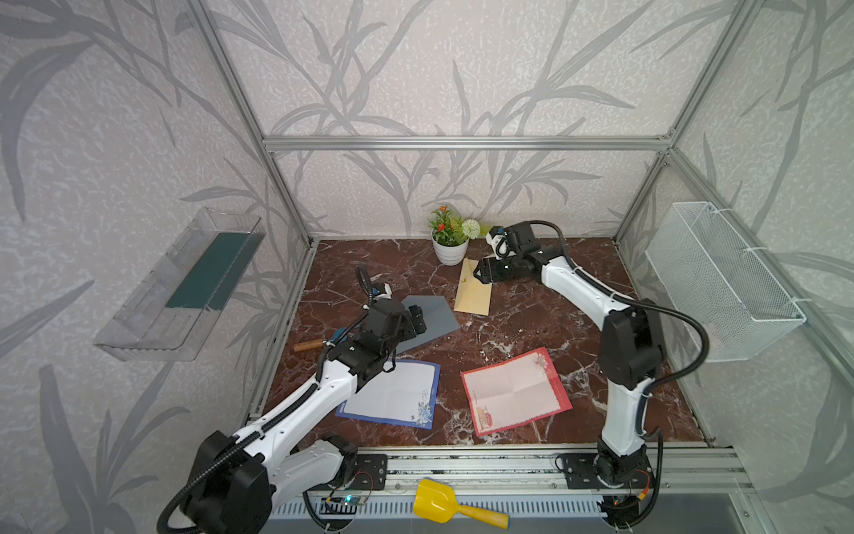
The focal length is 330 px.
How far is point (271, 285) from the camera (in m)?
1.045
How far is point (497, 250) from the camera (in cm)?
84.0
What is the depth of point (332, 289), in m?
1.089
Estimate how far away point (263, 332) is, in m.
1.004
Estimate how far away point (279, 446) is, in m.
0.431
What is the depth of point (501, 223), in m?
1.228
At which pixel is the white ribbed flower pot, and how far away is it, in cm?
(455, 255), 109.6 cm
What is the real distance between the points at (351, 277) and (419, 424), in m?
0.538
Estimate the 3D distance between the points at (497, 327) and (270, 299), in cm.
71.7
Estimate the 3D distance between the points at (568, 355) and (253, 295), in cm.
93.0
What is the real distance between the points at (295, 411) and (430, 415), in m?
0.434
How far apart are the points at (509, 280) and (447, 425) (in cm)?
39.9
